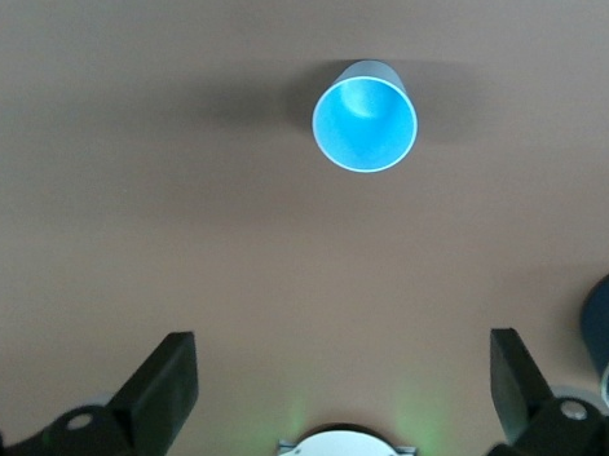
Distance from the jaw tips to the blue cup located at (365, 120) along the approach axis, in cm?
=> 29.4 centimeters
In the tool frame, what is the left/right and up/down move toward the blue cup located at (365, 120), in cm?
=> 0.2 centimeters to the right, 5.6 centimeters up
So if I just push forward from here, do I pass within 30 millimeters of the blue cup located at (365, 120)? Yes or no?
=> no
